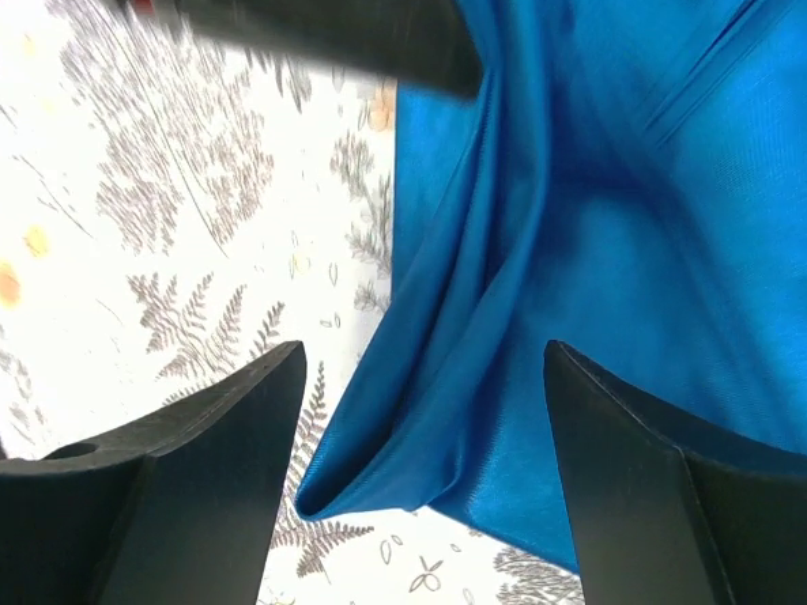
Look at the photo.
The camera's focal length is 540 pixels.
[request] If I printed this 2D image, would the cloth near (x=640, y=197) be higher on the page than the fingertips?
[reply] Yes.
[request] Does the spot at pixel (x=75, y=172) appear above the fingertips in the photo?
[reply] Yes.
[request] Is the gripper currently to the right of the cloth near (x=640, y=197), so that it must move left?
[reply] No.
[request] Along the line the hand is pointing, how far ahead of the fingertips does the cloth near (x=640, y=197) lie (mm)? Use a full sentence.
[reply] The gripper's remaining advance to be level with the cloth near (x=640, y=197) is 38 millimeters.
